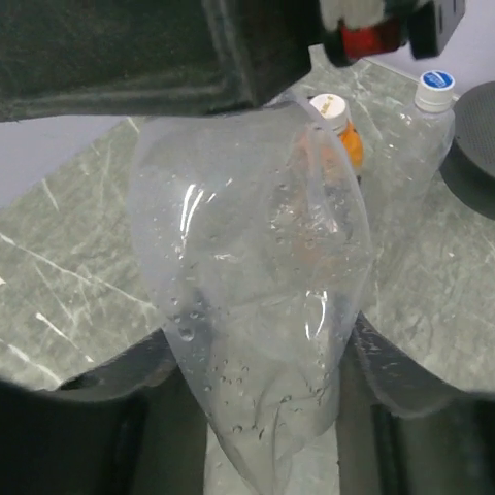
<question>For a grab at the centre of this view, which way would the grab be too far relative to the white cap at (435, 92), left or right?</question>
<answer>left</answer>
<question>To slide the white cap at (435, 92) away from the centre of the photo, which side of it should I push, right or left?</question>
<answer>left</answer>
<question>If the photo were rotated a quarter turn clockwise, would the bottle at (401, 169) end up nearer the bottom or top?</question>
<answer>bottom</answer>
